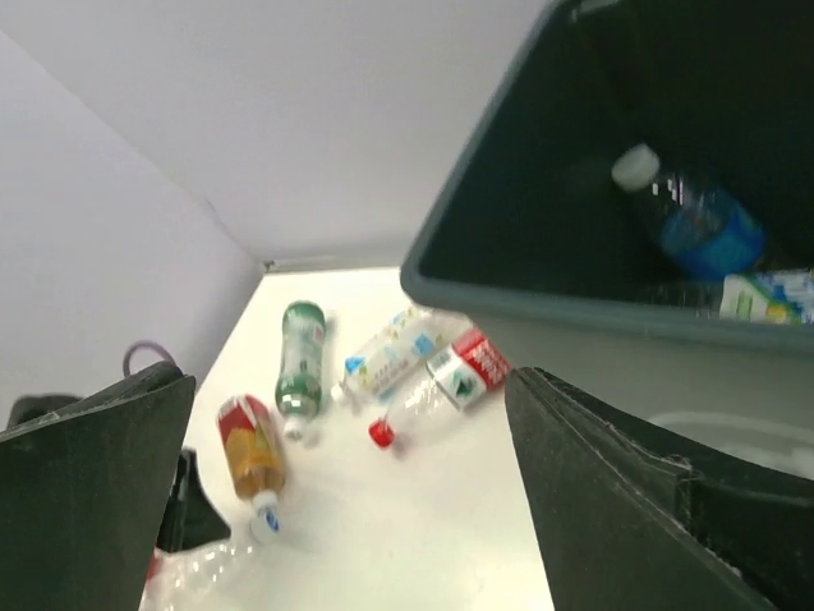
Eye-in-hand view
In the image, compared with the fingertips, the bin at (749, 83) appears higher.
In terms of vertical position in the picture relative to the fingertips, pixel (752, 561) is further down.
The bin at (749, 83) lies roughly 37.9 centimetres from the fingertips.
